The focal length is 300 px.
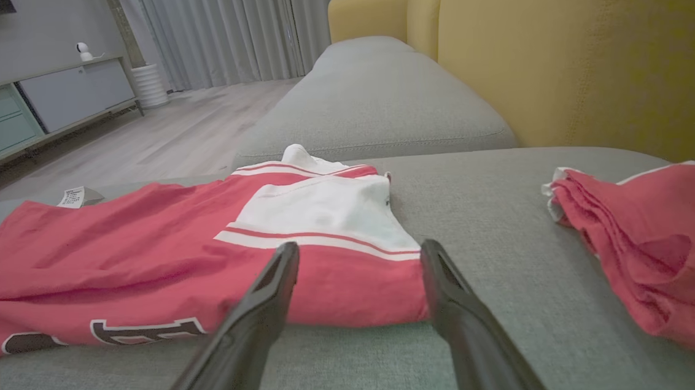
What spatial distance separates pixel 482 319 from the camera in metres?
0.071

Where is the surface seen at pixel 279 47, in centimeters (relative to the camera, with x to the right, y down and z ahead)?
(-71.2, -153.4, 334.1)

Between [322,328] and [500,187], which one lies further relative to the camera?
[500,187]

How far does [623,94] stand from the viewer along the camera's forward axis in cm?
43.9

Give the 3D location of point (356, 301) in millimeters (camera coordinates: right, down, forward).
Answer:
(5, 59, 163)

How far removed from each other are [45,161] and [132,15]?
1883 mm

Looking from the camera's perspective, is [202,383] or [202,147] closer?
[202,383]

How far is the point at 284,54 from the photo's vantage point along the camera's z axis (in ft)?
11.076

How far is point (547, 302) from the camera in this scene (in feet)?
0.551

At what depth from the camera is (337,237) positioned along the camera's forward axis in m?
0.195

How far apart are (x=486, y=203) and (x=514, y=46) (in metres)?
0.528

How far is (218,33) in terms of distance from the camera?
332.6cm

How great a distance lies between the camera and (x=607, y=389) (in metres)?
0.125

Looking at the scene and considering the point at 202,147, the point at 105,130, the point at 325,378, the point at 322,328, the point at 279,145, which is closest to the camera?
the point at 325,378

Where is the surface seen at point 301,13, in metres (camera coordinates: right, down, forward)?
(-0.451, -1.798, 3.188)

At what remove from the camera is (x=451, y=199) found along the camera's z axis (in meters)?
0.272

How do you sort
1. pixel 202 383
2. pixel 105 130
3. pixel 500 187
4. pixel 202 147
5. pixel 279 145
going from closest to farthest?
1. pixel 202 383
2. pixel 500 187
3. pixel 279 145
4. pixel 202 147
5. pixel 105 130

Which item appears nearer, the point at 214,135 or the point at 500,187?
the point at 500,187

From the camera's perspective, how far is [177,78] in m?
3.553

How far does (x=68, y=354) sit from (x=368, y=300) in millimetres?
189

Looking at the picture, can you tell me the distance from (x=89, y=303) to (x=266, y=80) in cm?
361.4

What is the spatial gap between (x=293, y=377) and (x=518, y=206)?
220 mm

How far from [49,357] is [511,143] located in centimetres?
64.8
